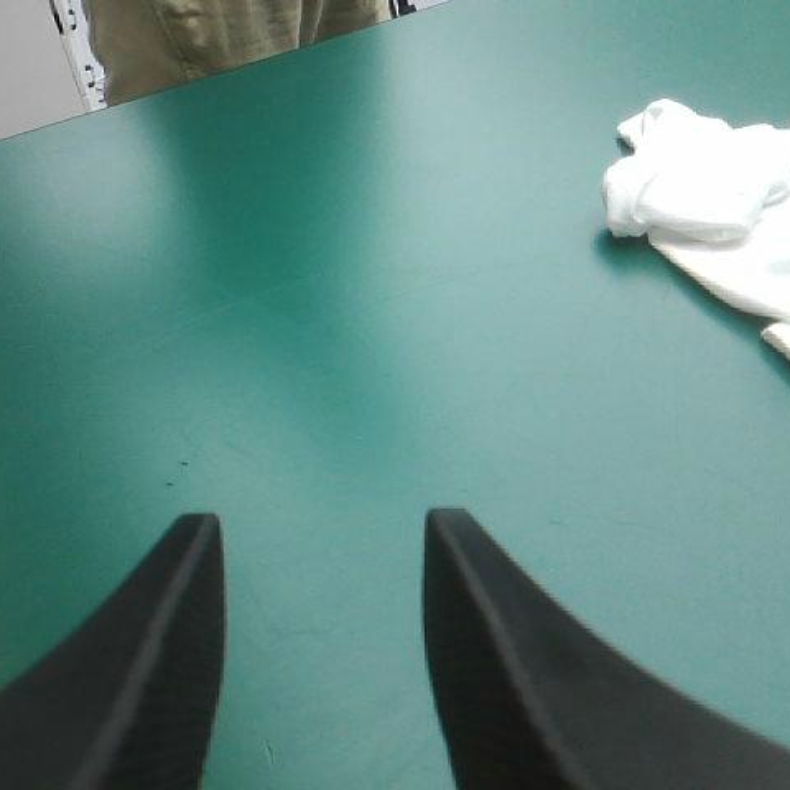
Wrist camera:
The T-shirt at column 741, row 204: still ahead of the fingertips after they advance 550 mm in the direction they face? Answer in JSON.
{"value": false}
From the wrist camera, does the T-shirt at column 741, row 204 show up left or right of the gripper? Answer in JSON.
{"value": "right"}
